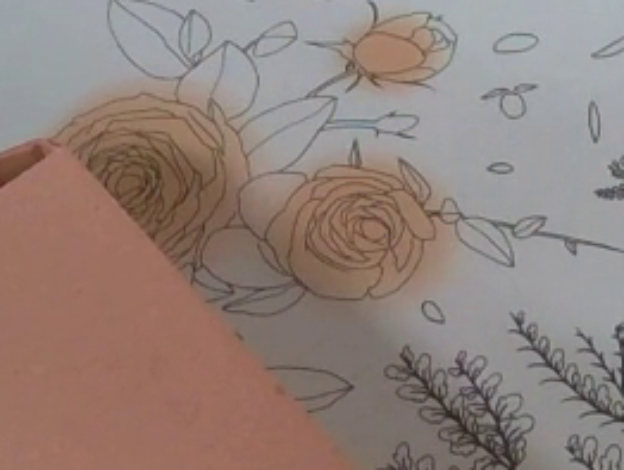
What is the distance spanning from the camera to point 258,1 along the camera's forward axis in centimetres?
18.8

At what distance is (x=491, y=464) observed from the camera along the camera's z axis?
140mm

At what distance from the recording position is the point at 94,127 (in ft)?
0.580

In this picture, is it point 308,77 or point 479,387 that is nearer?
point 479,387

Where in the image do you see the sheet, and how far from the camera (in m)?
(13, 459), 0.103 m

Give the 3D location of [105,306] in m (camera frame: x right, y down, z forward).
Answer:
(-0.025, 0.009, 0.111)

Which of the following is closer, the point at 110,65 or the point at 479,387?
the point at 479,387

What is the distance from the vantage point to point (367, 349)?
15.1cm

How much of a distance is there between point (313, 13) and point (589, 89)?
5.4cm

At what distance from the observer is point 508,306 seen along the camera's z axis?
0.499ft

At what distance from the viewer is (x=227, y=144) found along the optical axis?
17.2cm

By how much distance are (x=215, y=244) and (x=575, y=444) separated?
6.8 cm

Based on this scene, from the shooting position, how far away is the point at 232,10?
18.7 centimetres

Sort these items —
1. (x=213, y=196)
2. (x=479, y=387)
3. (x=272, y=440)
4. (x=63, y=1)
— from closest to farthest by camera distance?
(x=272, y=440) < (x=479, y=387) < (x=213, y=196) < (x=63, y=1)

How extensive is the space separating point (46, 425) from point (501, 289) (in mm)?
80

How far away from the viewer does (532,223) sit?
159mm

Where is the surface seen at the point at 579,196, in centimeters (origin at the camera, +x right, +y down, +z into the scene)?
(4.6, -0.6, 16.1)

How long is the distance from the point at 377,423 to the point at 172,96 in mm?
75
